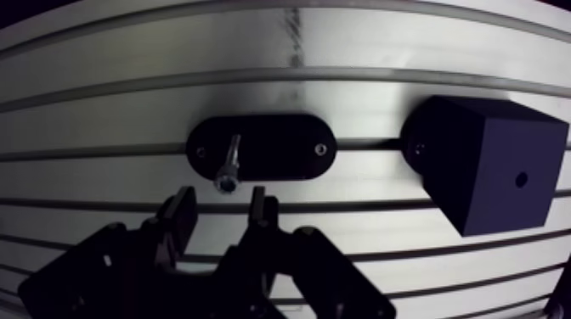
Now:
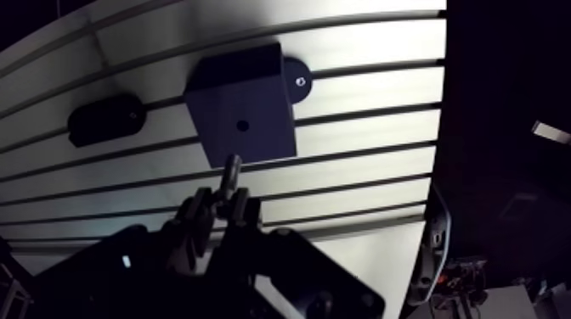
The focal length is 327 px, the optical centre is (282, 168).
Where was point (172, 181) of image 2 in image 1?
hidden
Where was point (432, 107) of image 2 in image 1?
out of view
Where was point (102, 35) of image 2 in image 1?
[308, 15]
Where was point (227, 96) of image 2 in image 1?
[522, 136]
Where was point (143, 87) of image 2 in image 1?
[340, 113]
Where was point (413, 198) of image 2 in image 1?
[541, 291]
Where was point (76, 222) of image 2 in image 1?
hidden
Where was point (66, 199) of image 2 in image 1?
hidden
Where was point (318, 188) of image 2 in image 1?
[472, 282]
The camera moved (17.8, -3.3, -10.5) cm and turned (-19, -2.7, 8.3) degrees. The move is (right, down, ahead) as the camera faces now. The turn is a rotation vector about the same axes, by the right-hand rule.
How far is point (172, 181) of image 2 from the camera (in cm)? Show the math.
Same point in image 1: hidden, so can't triangulate
Depth ≈ 38.3 cm
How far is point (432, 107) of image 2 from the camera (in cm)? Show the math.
Same point in image 1: out of view, so can't triangulate
Depth ≈ 31.8 cm
